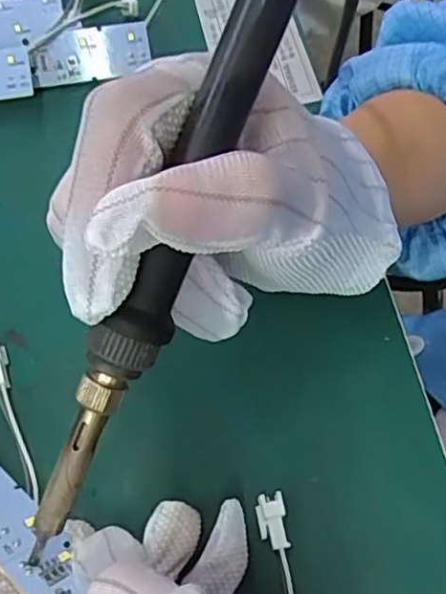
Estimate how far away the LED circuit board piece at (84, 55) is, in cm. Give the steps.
Opposite edges: (31, 64), (150, 45)
True span ≈ 6.1 cm
Span in pixels = √((150 - 31)² + (64 - 45)²) = 121 px
Focal length ≈ 630 px
Distance = focal length · true span / span in pixels = 630 · 6.1 / 121 = 31.8 cm
